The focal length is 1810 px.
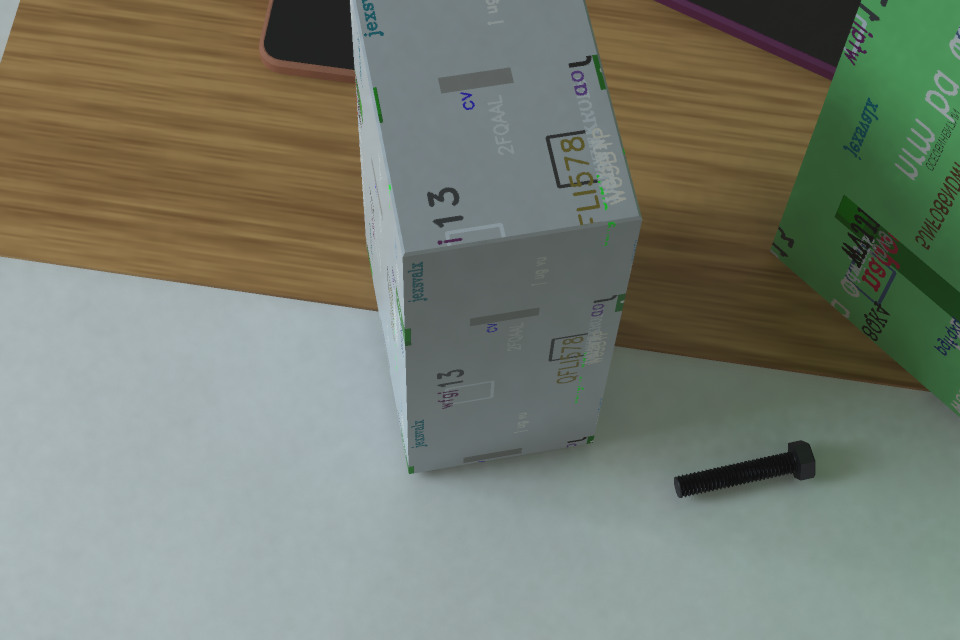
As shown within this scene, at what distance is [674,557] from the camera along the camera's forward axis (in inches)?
24.42

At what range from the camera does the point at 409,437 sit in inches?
23.50

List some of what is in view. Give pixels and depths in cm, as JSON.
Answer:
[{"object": "bolt", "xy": [750, 471], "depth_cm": 62.5}]

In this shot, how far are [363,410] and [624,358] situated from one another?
3.78 inches

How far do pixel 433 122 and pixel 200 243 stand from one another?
19.2cm

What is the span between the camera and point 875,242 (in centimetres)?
60.9

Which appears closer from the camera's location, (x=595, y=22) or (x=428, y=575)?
(x=428, y=575)

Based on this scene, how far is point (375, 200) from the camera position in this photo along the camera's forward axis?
1.844 feet

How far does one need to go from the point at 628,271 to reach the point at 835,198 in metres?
0.126

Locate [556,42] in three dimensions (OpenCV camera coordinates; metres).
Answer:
(0.022, -0.078, 0.510)

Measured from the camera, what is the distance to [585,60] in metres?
0.508

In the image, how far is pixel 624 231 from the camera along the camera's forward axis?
0.492 m

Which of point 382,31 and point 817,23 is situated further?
point 817,23

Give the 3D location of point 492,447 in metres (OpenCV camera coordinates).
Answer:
(0.004, 0.044, 0.620)

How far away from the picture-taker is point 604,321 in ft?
1.781

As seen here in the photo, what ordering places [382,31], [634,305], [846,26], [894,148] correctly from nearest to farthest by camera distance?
1. [382,31]
2. [894,148]
3. [634,305]
4. [846,26]

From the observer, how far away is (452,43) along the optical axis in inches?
20.05

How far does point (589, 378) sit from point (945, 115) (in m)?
0.138
